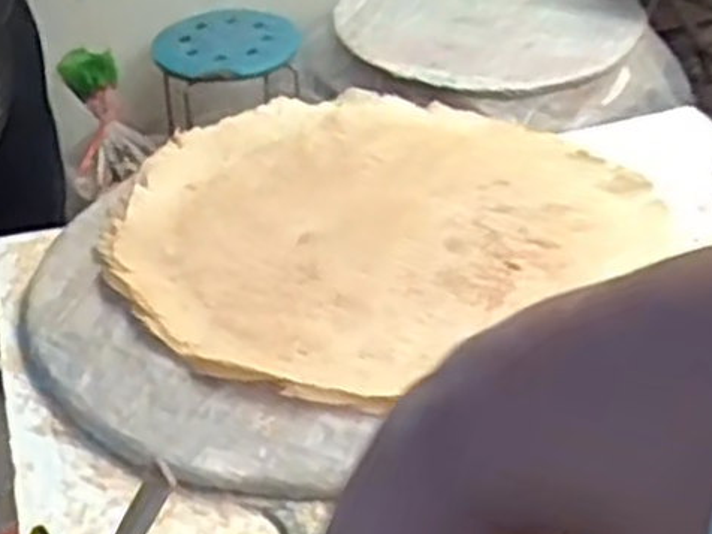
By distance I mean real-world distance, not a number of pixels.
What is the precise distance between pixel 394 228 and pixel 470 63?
3.099 ft

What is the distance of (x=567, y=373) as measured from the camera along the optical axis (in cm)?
36.5

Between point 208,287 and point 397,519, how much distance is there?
83.8 cm

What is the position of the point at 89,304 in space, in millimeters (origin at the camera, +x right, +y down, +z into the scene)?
(-294, 42, 1183)

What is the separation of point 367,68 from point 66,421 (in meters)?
1.335

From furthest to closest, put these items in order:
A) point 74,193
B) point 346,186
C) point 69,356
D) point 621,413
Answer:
point 74,193
point 346,186
point 69,356
point 621,413

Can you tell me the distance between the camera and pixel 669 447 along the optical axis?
14.21 inches

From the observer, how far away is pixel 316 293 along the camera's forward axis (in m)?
1.165

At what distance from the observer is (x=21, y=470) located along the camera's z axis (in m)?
1.010

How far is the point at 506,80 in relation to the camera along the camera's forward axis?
206.1 centimetres

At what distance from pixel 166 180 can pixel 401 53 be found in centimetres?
93.8

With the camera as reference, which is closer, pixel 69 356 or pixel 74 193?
pixel 69 356

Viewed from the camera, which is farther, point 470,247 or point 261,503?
point 470,247

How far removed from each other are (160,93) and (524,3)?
2.520ft

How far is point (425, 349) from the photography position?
1.092 m

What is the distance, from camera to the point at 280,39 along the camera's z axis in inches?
89.51

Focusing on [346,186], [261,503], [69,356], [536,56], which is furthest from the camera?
[536,56]

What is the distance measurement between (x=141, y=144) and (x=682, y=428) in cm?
207.3

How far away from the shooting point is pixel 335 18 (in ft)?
7.553

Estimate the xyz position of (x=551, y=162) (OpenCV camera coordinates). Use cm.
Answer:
(23.0, -12.6, 136.4)

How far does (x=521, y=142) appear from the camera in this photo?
143.3cm

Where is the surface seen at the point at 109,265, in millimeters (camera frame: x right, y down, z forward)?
(-277, -1, 1212)
